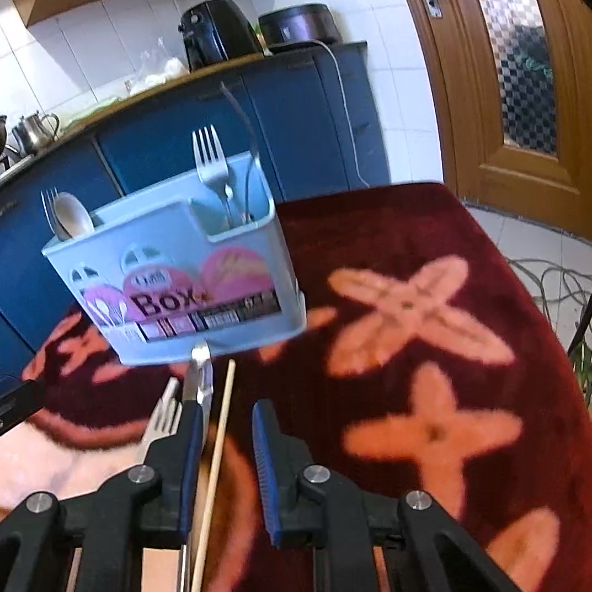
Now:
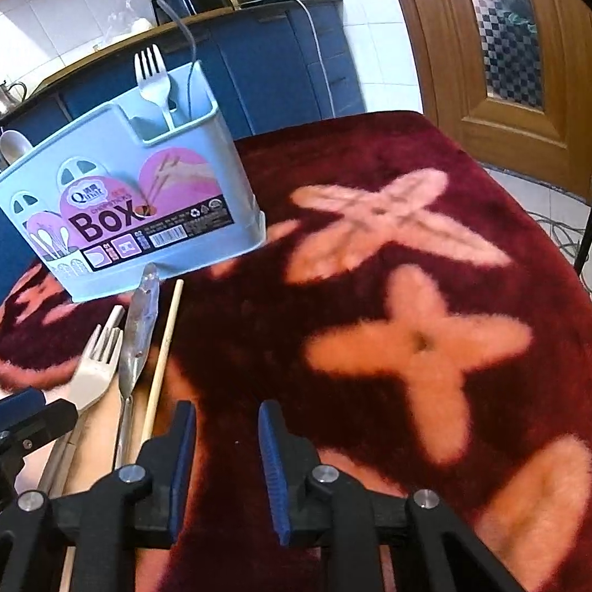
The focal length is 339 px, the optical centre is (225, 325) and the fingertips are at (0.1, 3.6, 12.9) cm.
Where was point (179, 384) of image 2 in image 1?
[235, 458]
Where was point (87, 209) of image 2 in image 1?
[149, 291]
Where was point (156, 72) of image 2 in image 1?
[214, 158]
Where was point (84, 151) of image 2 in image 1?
[150, 239]
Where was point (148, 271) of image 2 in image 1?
[199, 345]
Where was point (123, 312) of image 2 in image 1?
[178, 385]
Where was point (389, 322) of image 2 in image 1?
[410, 416]
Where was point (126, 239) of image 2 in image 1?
[182, 318]
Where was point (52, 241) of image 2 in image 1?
[109, 311]
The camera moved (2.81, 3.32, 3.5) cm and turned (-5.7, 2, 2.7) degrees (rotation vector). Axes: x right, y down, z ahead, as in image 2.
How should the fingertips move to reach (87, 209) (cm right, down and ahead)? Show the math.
Match in image 1: (149, 291)
Lens distortion: too large to triangulate
Depth by eye ≈ 21.7 cm
Right of the camera ≈ -9.8 cm
Down from the camera ≈ -8.2 cm
From the fingertips = (right, down, depth) - fingertips = (-9.8, -8.2, 21.7) - (0.1, 3.6, 12.9) = (-9.9, -11.8, 8.8) cm
Is that point where the fingertips would close? no
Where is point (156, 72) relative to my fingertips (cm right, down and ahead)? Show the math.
Match in image 1: (214, 158)
Lens distortion: too large to triangulate
Depth by eye ≈ 19.6 cm
Right of the camera ≈ -5.1 cm
Down from the camera ≈ -18.7 cm
From the fingertips = (right, down, depth) - fingertips = (-5.1, -18.7, 19.6) - (0.1, 3.6, 12.9) = (-5.2, -22.3, 6.7) cm
Is that point where the fingertips would close? no
